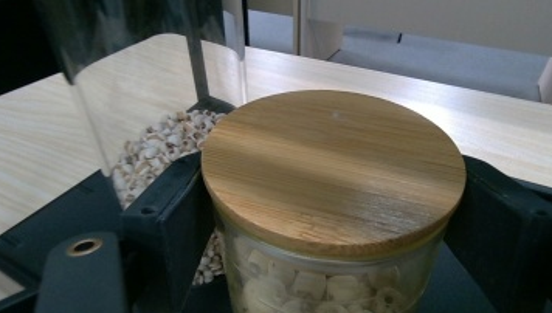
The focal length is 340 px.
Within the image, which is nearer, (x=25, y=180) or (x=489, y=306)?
(x=489, y=306)

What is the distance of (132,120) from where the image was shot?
0.424 feet

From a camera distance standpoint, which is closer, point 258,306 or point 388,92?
point 258,306

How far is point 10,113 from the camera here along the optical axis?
0.357 m

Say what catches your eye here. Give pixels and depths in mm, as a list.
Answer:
- round wooden lid [332,161]: 84 mm

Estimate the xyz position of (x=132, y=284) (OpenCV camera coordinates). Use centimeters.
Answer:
(-2.8, 2.5, 6.8)

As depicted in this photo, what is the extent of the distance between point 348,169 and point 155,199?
0.044 metres

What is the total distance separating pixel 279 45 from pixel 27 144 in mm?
2089

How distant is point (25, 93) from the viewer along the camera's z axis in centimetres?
39.5

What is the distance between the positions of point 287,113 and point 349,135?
24mm

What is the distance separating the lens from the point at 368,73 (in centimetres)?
44.2

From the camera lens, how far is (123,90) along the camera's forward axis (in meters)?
0.123

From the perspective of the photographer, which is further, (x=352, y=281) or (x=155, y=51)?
(x=155, y=51)

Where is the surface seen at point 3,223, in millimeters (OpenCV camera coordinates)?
(-184, 46, 240)

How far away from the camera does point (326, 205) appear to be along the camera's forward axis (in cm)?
7.3

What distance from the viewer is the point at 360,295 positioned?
7.2cm

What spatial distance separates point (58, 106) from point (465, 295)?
40.7cm

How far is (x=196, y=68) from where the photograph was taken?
0.124m
